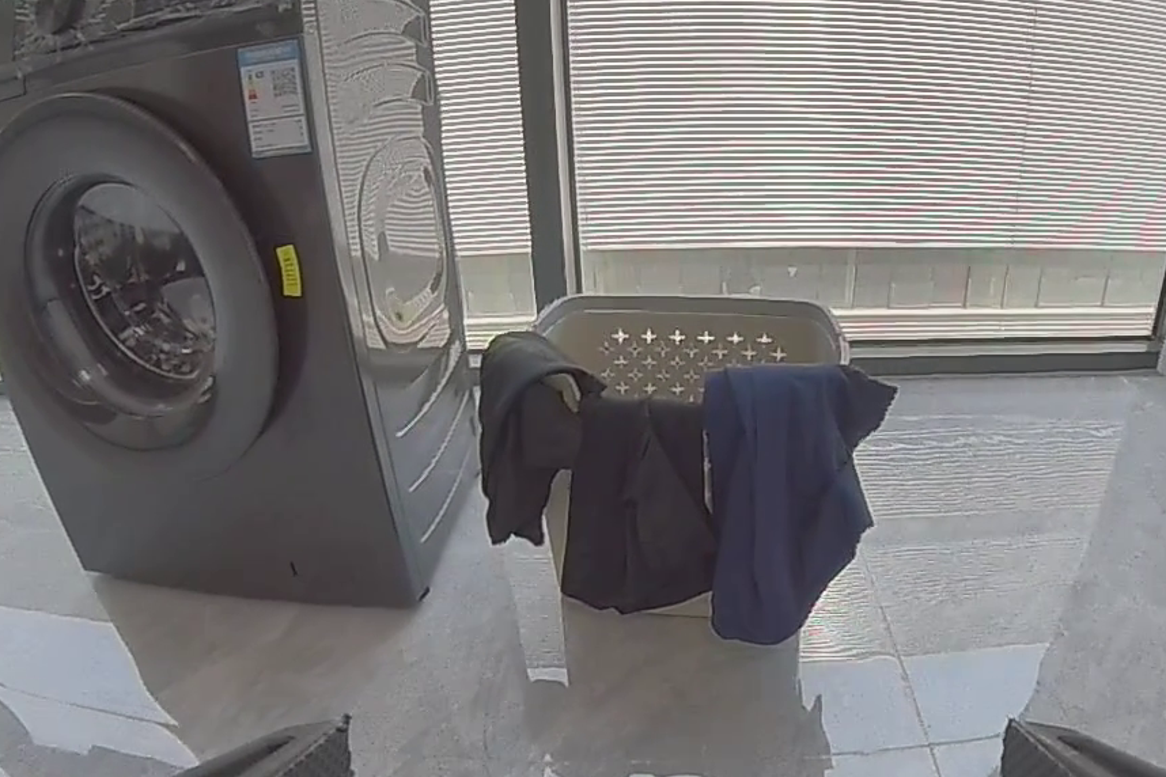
Input: If you covered the half of the photo that doesn't show the navy blue garment near (787, 501), which half would stay visible, left or right?
Output: right
Input: Reading the photo right to left like a line of Arabic text, do you come to the dark grey washing machine near (189, 139) after or before the photo's centre?
Output: after
